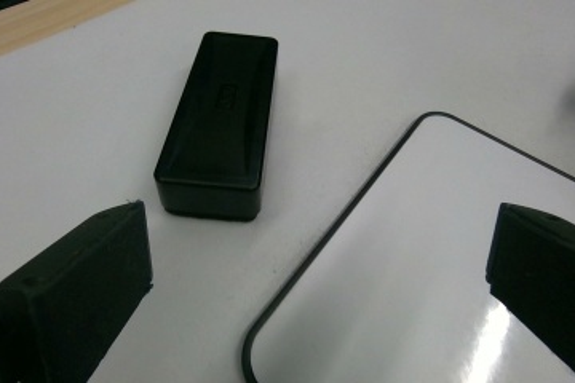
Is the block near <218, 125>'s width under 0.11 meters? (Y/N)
Y
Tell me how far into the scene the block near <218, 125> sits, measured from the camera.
Seen from the camera, the block near <218, 125> lies at a depth of 17.8 centimeters.
